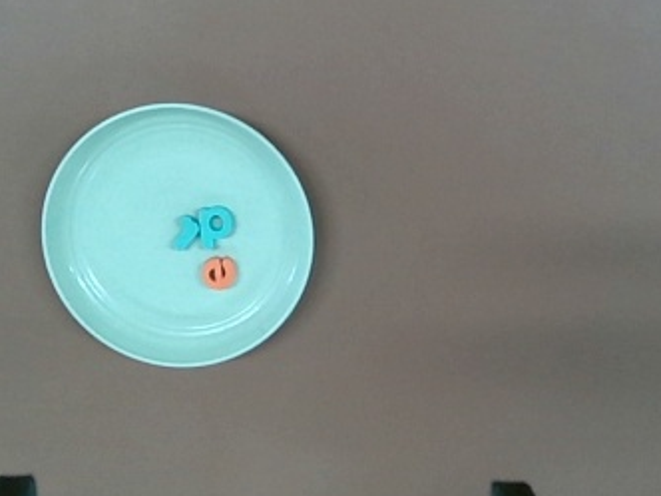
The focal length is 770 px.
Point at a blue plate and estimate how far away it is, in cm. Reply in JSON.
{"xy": [138, 186], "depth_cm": 57.6}
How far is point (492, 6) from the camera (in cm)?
55.0
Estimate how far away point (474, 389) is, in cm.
61.4
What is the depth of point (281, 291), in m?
0.580
